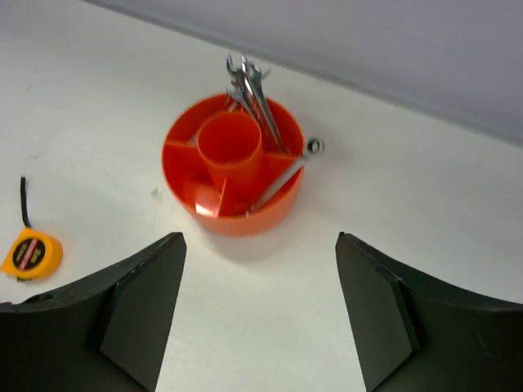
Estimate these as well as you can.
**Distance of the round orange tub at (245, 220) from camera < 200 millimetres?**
no

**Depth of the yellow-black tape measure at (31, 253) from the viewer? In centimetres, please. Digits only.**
38

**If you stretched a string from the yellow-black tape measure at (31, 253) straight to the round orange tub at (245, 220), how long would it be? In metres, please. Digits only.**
0.27

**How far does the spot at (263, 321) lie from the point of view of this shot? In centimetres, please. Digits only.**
35

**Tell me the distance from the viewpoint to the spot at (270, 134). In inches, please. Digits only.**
14

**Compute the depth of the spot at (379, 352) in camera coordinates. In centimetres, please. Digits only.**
9

